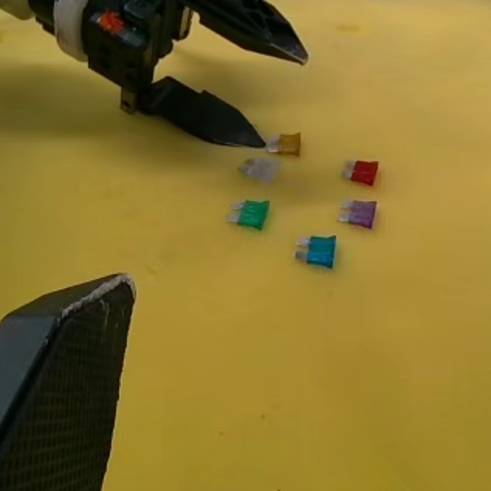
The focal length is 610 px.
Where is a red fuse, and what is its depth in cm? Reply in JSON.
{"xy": [364, 172], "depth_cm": 35.1}
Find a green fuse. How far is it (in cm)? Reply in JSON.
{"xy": [250, 214], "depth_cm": 31.0}
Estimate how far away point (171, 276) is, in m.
0.274
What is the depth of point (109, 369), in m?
0.091
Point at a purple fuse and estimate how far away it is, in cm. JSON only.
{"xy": [360, 214], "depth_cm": 32.4}
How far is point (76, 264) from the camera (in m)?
0.273
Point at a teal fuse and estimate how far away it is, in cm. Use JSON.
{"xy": [315, 250], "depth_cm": 29.7}
